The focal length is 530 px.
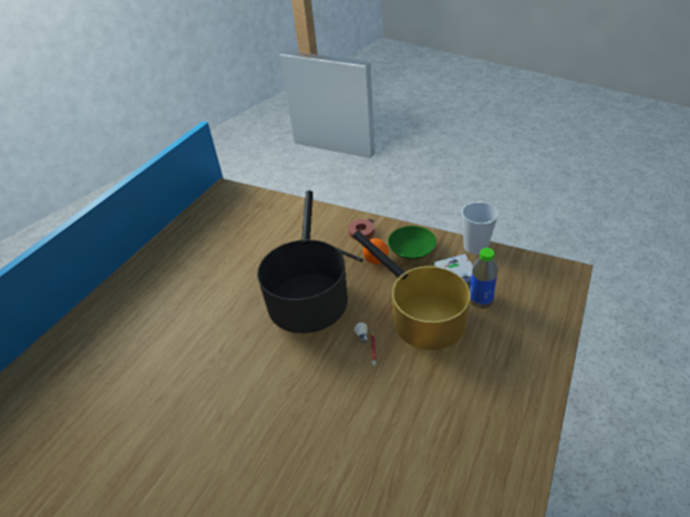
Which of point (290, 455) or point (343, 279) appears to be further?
point (343, 279)

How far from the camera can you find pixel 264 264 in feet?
4.11

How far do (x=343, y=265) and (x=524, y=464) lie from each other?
56.1 cm

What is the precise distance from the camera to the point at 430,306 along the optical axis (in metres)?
1.24

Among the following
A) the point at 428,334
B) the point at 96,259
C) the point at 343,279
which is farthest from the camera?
the point at 96,259

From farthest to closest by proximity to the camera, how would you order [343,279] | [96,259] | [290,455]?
[96,259], [343,279], [290,455]

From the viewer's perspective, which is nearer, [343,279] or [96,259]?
[343,279]

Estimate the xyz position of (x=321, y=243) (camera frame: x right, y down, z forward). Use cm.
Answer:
(-5.4, -3.7, 127.8)

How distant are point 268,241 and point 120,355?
467 mm

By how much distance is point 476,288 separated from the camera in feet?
3.91

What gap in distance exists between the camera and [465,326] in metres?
1.18

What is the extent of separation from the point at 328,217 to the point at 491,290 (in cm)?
54.6

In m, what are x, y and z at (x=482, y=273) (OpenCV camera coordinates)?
(0.305, 0.035, 1.158)

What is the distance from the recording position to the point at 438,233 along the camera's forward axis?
1.44m

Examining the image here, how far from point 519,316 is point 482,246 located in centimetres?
22.2

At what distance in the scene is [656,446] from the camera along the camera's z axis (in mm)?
1806

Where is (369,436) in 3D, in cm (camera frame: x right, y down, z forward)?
(4.8, 34.1, 101.6)

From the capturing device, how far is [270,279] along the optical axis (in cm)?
129.5

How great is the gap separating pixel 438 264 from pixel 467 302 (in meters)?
0.21

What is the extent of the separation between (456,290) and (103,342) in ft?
2.68

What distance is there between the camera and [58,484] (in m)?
1.01

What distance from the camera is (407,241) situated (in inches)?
55.89

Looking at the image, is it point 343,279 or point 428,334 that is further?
point 343,279
